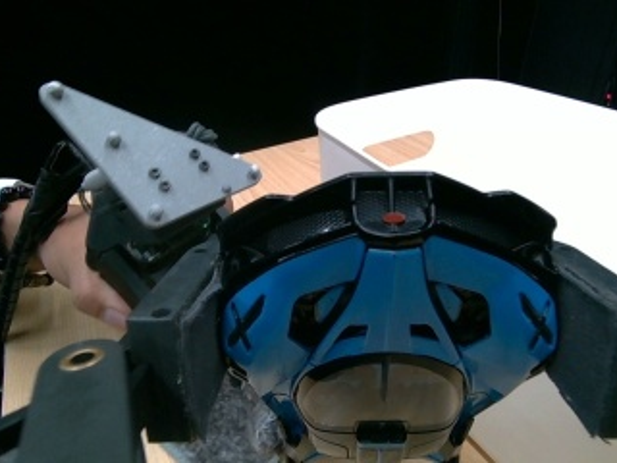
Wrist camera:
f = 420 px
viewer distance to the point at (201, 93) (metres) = 1.316
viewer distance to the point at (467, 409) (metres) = 0.083
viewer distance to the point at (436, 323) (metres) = 0.073
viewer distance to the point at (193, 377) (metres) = 0.072
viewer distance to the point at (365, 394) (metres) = 0.081
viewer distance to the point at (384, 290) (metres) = 0.071
